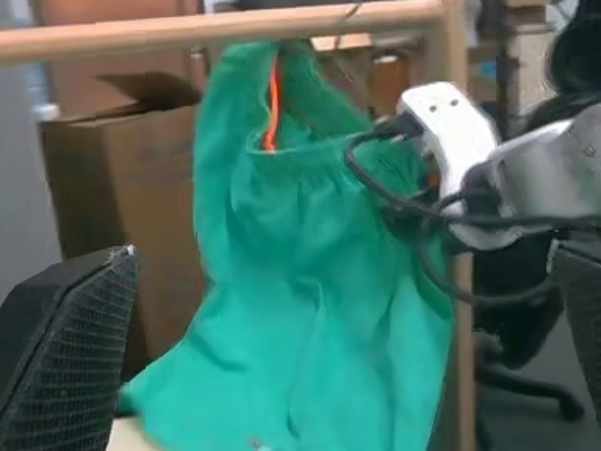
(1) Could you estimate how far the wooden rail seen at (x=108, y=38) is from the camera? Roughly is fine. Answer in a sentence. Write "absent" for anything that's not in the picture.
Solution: Along the camera's viewing axis, the wooden rail seen at (x=108, y=38) is 49 cm out.
